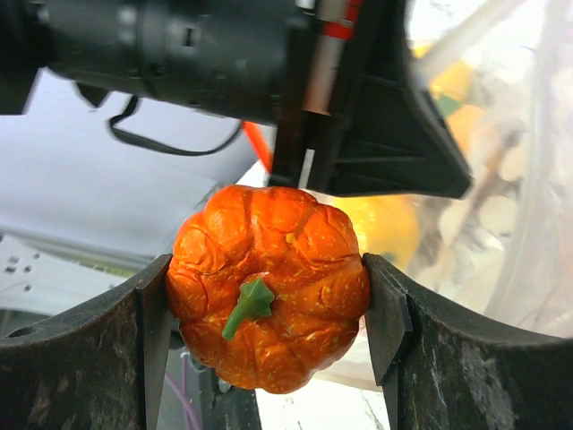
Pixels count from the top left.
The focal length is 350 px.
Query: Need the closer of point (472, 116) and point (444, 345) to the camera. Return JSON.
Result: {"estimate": "point (444, 345)"}
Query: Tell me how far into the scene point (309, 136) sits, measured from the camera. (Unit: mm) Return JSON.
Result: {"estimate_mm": 151}
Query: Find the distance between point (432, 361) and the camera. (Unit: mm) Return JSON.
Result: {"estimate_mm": 76}
